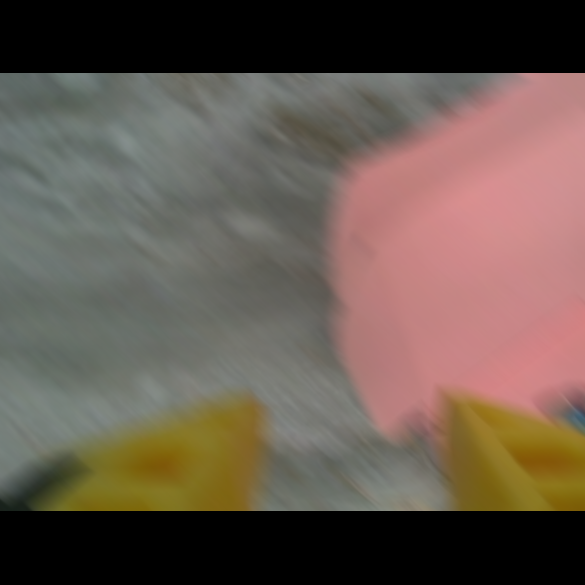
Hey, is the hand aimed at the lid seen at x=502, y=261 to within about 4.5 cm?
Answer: No
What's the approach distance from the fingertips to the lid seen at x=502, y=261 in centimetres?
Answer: About 11.5 cm
